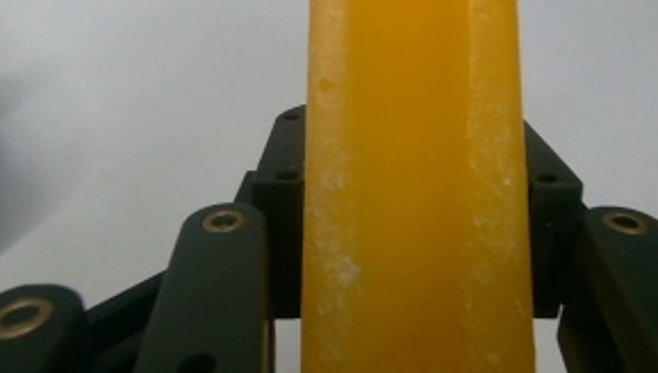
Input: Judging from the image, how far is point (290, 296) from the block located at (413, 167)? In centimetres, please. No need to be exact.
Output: Going straight from point (290, 296) to the block located at (413, 167) covers 3 centimetres.
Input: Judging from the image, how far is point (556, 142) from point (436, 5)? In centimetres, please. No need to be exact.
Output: Going straight from point (556, 142) to point (436, 5) covers 18 centimetres.
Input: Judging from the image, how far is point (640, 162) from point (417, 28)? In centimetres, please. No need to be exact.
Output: Going straight from point (640, 162) to point (417, 28) covers 21 centimetres.
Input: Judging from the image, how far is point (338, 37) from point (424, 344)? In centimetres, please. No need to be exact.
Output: Going straight from point (338, 37) to point (424, 344) covers 5 centimetres.
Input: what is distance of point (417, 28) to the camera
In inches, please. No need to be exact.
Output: Seen from the camera, point (417, 28) lies at a depth of 3 inches.
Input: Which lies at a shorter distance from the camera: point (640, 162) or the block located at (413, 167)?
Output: In the comparison between point (640, 162) and the block located at (413, 167), the closer to the camera is the block located at (413, 167).
